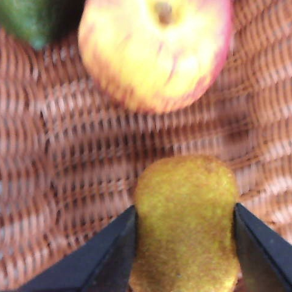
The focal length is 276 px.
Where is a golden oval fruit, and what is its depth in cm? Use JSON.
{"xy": [185, 243], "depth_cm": 11.0}
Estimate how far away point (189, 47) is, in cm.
11.4
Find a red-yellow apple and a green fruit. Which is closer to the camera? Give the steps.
Red-yellow apple: pixel (154, 49), depth ≈ 11.1 cm
Green fruit: pixel (30, 17), depth ≈ 13.3 cm
Comparison: 11.1 < 13.3
Answer: red-yellow apple
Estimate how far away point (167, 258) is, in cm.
11.0
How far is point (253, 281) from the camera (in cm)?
9.6
